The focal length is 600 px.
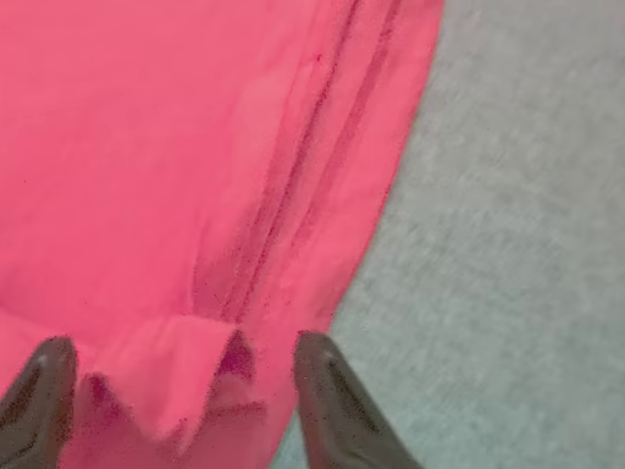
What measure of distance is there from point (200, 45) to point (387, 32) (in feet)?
0.169

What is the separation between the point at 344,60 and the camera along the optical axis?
0.173m

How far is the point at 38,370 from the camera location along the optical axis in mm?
89

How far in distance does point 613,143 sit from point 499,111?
0.097 ft

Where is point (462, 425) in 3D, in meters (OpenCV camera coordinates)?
(0.032, 0.042, 0.139)

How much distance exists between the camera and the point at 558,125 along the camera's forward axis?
17.6 centimetres

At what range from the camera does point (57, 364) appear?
91mm

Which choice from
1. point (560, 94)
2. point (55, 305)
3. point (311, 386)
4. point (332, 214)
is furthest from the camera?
point (560, 94)

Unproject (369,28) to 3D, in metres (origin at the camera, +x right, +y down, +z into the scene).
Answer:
(0.014, -0.056, 0.179)

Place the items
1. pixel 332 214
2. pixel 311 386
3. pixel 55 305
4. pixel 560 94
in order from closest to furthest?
pixel 311 386
pixel 55 305
pixel 332 214
pixel 560 94

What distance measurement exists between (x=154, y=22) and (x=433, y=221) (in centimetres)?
9.3

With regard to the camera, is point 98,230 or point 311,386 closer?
point 311,386

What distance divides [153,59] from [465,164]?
0.282 ft

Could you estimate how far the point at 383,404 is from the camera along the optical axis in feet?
0.451

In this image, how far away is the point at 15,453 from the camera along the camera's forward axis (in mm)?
73

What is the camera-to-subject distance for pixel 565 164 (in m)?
0.171

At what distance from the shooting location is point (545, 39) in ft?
0.620

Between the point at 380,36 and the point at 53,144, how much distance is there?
93 mm

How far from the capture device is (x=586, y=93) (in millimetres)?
183

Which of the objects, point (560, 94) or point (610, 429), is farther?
point (560, 94)

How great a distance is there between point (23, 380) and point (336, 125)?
0.343 ft

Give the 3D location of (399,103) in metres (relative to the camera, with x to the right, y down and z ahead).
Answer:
(0.021, -0.033, 0.170)

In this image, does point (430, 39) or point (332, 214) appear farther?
point (430, 39)
